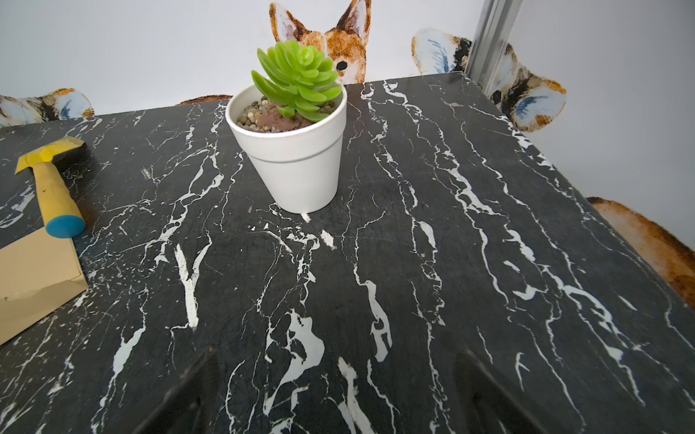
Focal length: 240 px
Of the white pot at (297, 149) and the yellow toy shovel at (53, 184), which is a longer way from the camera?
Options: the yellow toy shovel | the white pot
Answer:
the yellow toy shovel
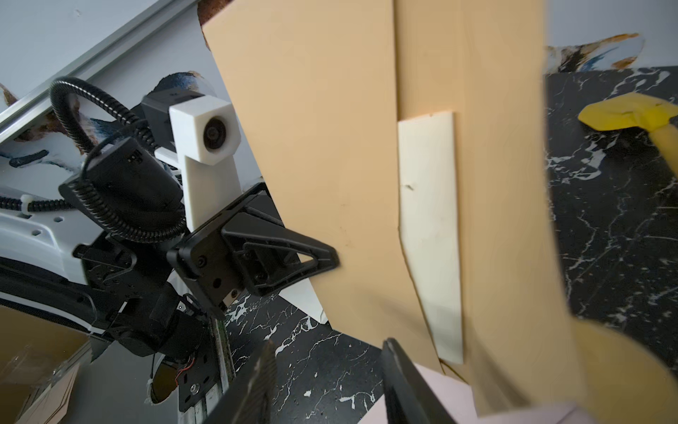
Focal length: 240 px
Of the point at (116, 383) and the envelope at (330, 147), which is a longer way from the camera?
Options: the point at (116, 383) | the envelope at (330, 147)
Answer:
the point at (116, 383)
